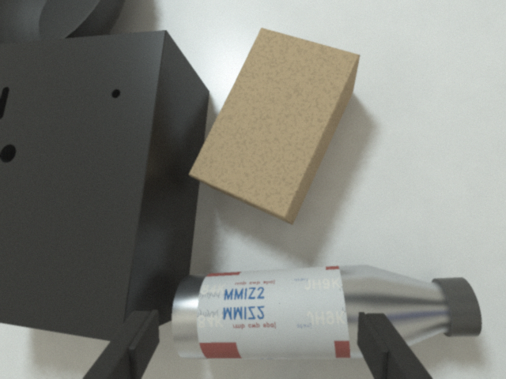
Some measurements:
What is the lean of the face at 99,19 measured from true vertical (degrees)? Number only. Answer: 8
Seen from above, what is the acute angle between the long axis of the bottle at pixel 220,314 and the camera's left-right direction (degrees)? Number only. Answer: 4
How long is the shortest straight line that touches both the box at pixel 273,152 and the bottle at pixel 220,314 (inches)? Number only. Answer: 1.1
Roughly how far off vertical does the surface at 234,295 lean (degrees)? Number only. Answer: 58
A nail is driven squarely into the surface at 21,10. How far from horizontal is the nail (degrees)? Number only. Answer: 53
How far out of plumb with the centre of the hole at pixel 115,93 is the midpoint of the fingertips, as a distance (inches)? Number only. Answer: 5.9
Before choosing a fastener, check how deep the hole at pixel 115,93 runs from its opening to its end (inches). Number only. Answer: 0.2
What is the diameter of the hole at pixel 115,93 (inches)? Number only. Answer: 0.2
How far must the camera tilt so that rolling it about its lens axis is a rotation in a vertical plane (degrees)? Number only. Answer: 73
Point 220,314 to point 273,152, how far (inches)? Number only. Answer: 3.8
